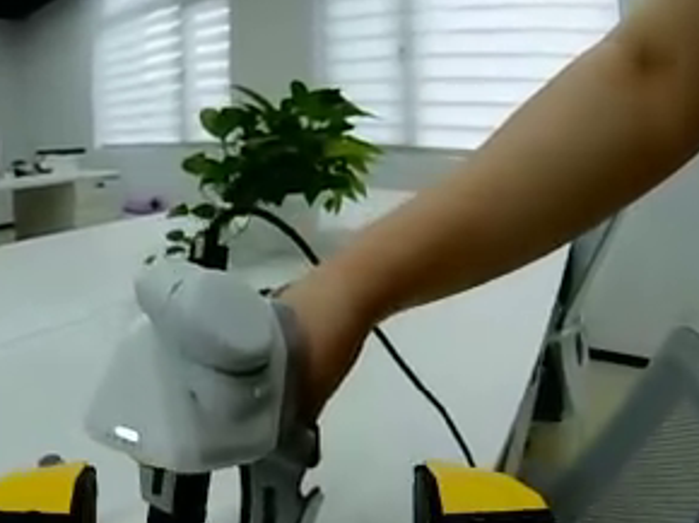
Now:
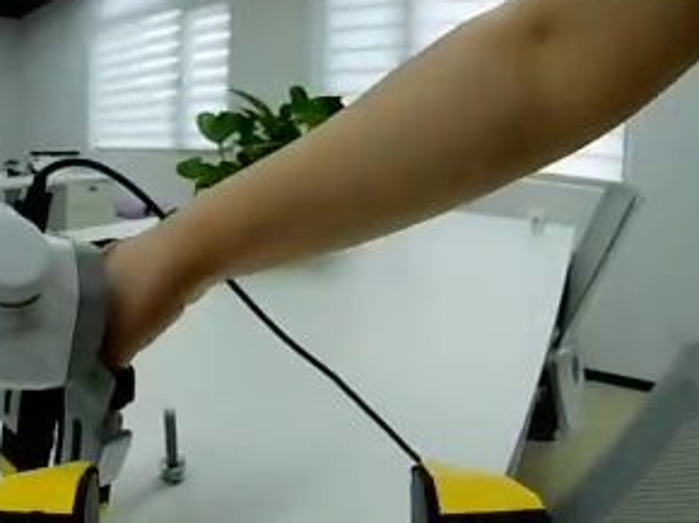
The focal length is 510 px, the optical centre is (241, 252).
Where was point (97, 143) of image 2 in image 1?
[103, 140]
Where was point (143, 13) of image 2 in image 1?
[142, 9]
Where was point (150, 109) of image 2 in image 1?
[154, 105]
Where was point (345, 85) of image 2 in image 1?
[347, 75]
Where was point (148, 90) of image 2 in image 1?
[151, 86]
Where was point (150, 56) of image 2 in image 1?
[152, 52]
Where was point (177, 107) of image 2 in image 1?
[180, 102]
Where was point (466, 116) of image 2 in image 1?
moved
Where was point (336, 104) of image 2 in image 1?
[334, 97]
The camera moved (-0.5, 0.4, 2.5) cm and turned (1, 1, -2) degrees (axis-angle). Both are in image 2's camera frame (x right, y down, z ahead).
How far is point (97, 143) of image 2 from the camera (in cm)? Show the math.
Same point in image 1: (103, 140)
Lens distortion: small
Corrected for the turn = (103, 140) rotated by (-1, -1, 2) degrees = (98, 144)
Disparity in x = 98 - 97 = 1 px, too small to triangulate
Depth by eye ~ 388.0 cm
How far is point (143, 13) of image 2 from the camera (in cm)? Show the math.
Same point in image 1: (142, 9)
Lens distortion: too large to triangulate
Depth by eye ~ 337.9 cm
